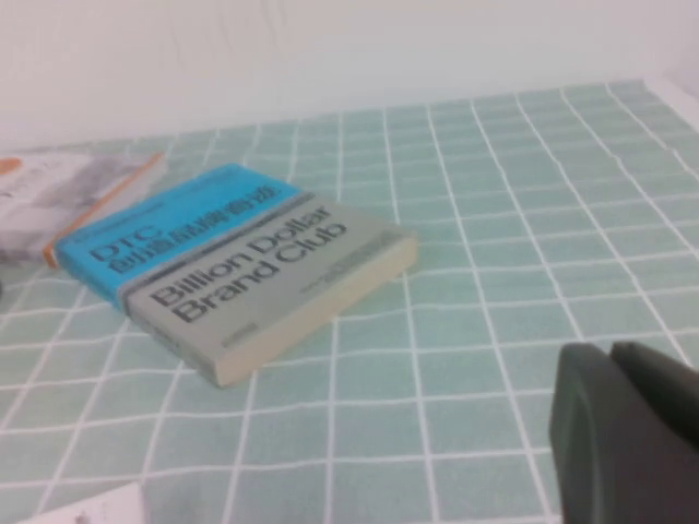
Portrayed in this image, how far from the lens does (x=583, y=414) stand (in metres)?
0.099

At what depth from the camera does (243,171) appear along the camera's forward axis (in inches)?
23.34

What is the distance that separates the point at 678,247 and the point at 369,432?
0.262 metres

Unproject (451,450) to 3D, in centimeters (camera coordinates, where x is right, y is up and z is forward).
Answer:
(5.4, -8.8, 32.3)

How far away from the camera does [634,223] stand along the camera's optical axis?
0.486 metres

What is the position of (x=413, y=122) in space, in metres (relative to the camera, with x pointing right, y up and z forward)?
(0.079, 0.161, 0.721)

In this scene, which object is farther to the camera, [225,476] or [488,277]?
[488,277]

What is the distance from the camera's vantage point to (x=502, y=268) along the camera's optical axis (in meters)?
0.455

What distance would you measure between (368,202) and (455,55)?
0.276 m

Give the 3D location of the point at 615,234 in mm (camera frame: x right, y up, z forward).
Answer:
(196, 25, 475)

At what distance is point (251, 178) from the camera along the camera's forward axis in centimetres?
57.8

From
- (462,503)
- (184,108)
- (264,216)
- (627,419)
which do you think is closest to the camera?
(627,419)

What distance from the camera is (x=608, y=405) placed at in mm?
91

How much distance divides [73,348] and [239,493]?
184mm

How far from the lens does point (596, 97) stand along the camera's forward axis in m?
0.717

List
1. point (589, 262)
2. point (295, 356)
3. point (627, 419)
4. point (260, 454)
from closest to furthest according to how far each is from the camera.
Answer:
point (627, 419)
point (260, 454)
point (295, 356)
point (589, 262)

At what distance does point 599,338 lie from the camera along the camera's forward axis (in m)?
0.381

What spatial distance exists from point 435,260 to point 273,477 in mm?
211

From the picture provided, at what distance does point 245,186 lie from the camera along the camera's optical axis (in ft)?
1.860

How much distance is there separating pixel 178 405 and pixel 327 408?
0.087 m

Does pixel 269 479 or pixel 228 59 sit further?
pixel 228 59

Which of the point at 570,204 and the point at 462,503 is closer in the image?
the point at 462,503

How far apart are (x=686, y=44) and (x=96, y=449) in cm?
73.1
